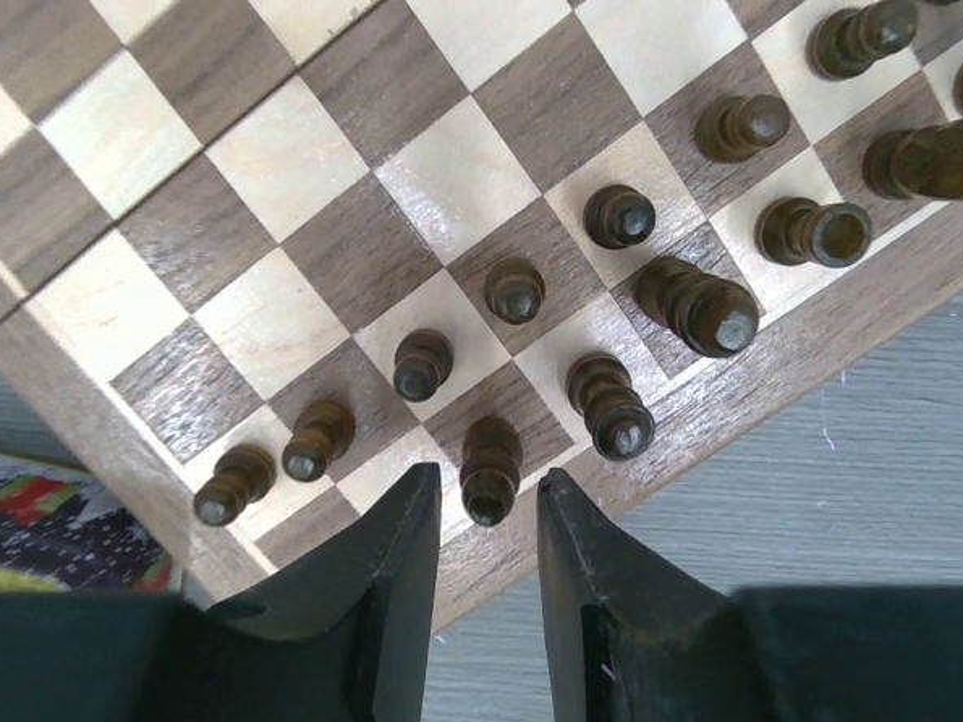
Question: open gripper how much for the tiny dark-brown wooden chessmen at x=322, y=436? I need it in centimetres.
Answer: about 1.3 cm

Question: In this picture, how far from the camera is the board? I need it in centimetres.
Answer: about 17.5 cm

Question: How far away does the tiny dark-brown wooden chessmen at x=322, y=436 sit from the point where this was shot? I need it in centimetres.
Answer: about 17.2 cm

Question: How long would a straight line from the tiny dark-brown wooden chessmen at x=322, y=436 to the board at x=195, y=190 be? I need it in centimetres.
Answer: about 7.0 cm

